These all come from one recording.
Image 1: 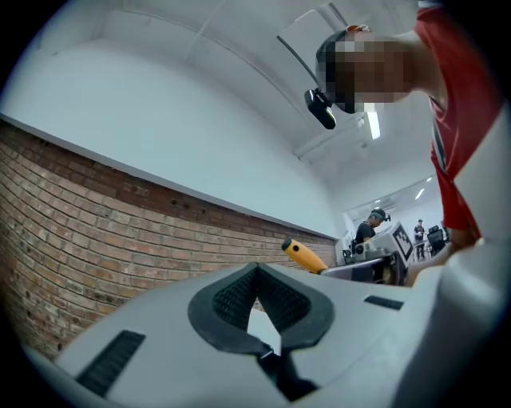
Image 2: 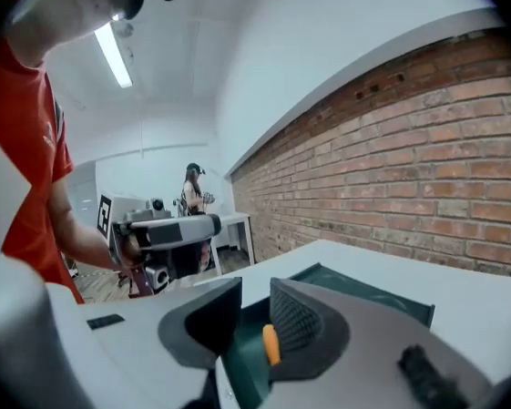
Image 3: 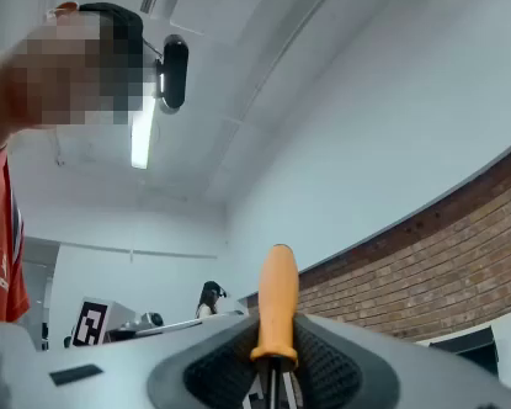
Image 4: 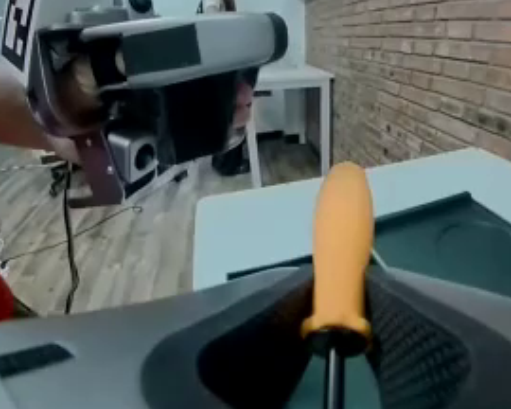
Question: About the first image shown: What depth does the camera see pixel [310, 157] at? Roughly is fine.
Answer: 2.6 m.

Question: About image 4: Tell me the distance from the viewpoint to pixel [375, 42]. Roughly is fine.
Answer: 1.1 m.

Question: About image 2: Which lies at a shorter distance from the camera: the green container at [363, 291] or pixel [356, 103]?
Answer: The green container at [363, 291].

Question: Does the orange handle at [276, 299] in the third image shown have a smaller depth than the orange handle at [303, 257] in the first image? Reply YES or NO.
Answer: YES.

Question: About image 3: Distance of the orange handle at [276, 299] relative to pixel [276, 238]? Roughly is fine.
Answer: 1.9 m.

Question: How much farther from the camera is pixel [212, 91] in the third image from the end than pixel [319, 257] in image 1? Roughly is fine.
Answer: 0.5 m.

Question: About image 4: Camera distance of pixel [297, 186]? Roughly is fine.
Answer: 0.5 m.

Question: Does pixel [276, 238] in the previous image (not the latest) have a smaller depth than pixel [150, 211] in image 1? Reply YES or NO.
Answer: NO.

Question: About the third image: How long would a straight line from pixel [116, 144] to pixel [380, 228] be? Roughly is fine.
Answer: 3.3 m.

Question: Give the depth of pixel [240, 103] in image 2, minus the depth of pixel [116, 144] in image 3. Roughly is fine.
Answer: -1.1 m.

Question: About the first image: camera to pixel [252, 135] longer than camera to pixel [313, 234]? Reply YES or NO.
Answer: NO.

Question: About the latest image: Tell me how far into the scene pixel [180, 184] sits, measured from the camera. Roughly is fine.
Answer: 2.1 m.

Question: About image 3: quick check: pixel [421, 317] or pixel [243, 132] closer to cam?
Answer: Pixel [421, 317].

